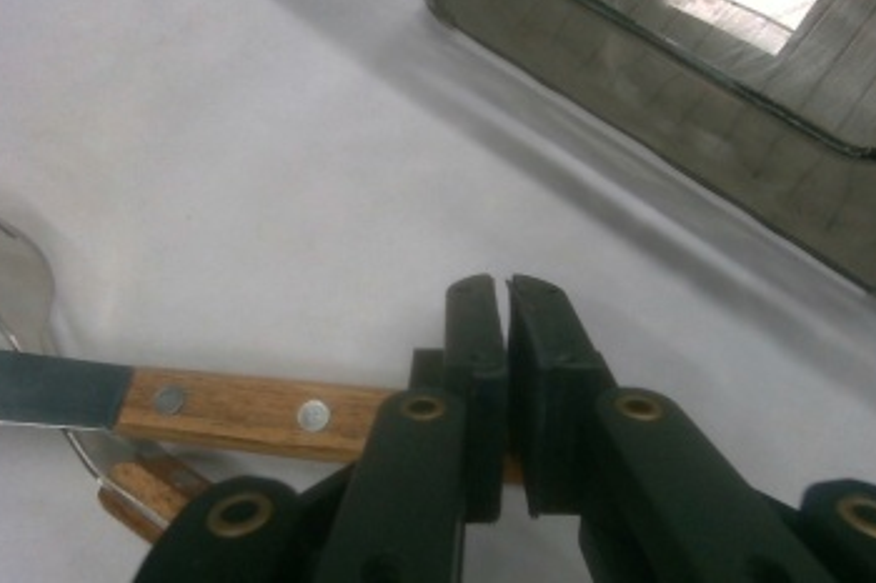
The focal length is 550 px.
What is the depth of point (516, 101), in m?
0.144
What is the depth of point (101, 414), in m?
0.103
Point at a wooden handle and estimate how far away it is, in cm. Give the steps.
Location: (219, 411)
Edges: (251, 449), (257, 379)
Size in the image = sqrt((257 - 251)**2 + (449 - 379)**2) = 70 px
Actual size ~ 1.3 cm
Depth = focal length * actual size / size in the image = 550 * 1.3 / 70 = 10.2 cm
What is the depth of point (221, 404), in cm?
10.1
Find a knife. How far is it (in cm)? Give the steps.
Location: (296, 419)
Edges: (151, 440), (158, 367)
Size in the image = sqrt((158 - 151)**2 + (440 - 367)**2) = 73 px
Actual size ~ 1.3 cm
Depth = focal length * actual size / size in the image = 550 * 1.3 / 73 = 9.8 cm
